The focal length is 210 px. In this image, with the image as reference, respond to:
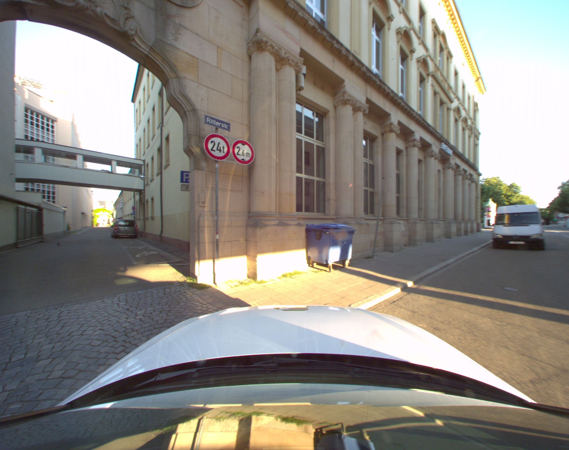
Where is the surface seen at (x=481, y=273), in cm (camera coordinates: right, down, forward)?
(565, 145, 624)

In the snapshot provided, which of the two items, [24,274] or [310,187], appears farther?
[310,187]

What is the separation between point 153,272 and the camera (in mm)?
5860

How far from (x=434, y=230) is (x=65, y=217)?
36.7 meters

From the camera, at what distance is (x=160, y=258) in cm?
789

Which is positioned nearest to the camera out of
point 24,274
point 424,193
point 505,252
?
point 24,274

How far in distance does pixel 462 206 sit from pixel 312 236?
22564mm

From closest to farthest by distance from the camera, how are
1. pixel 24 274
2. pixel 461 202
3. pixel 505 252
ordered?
pixel 24 274 → pixel 505 252 → pixel 461 202

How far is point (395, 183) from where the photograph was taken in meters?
10.3

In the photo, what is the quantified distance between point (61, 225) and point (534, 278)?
34033 millimetres

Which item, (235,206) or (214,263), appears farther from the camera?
(235,206)

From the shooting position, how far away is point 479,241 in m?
15.4

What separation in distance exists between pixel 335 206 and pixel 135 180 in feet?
64.0

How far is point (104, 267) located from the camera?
246 inches

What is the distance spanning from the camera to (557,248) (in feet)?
37.3

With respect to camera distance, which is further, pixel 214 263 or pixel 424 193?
pixel 424 193

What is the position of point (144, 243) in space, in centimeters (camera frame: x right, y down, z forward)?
(-1024, 141, 1510)

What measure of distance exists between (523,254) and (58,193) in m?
45.1

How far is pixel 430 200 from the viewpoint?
14.1 metres

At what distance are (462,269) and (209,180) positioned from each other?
8.09m

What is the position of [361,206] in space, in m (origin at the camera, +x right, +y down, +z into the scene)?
(2.83, -0.66, 8.28)

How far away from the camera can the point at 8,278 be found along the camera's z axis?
5.03 metres

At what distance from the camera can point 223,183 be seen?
5178mm
